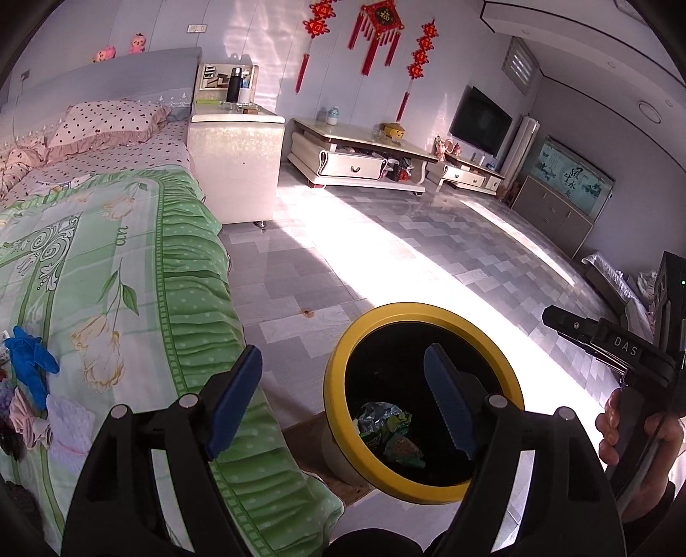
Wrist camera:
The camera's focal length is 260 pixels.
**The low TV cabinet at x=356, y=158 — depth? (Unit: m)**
1.935 m

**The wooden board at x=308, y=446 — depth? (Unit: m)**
0.424 m

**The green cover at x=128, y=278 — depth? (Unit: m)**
0.284 m

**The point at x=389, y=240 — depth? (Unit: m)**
1.650 m

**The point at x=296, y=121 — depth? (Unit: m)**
2.025 m

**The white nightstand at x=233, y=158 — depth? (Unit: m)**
1.032 m

